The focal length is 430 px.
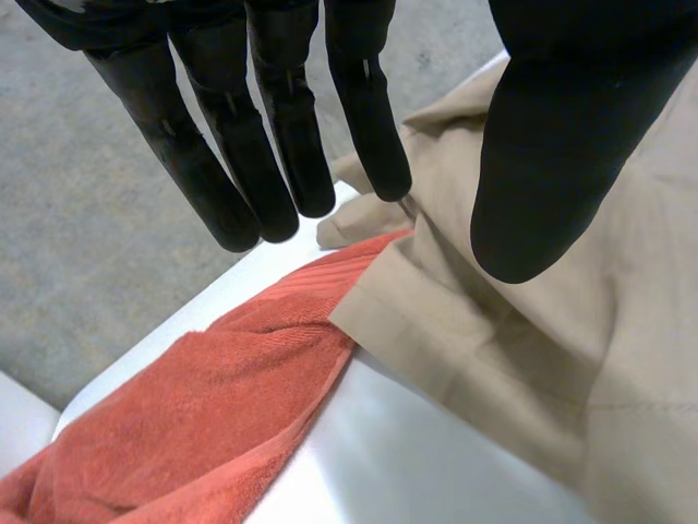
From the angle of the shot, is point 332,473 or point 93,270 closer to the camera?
point 332,473

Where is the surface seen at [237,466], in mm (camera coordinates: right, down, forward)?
(-70, 124, 263)

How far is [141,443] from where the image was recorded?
0.321 m

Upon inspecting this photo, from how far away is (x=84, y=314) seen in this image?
0.623 meters

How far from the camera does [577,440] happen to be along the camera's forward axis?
0.622 feet

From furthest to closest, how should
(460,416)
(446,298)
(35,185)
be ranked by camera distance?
(35,185) > (446,298) > (460,416)

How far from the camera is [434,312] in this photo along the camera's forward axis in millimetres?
281

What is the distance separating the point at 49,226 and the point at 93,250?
0.060 meters

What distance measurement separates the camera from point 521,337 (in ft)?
0.809

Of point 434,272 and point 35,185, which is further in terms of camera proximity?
point 35,185

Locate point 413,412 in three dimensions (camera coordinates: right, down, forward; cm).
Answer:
(3.8, 8.8, 25.6)

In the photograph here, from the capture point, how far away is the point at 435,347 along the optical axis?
264mm

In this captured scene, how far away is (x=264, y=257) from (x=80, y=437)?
33.8cm

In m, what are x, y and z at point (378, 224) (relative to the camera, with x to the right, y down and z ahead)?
(0.029, -0.041, 0.431)

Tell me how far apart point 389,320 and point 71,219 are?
513mm

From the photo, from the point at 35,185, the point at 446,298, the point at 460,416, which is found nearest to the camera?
the point at 460,416

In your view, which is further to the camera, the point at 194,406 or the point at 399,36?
the point at 399,36

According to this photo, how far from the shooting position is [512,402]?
0.218 m

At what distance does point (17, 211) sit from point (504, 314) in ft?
2.017

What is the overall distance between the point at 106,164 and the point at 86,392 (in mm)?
334

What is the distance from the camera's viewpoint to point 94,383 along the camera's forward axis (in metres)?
0.635

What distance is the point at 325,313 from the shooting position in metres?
0.336

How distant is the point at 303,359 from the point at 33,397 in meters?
0.518
